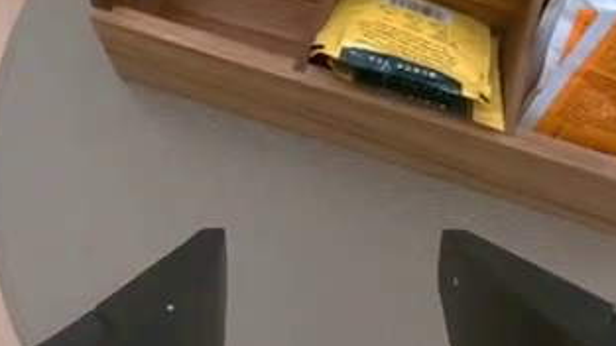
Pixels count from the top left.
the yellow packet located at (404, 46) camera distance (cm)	23.1
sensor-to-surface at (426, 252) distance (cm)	25.7
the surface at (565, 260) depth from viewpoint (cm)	25.9
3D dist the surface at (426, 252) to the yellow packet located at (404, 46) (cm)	8.3
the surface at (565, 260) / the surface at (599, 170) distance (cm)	5.3
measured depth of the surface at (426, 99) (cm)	22.1
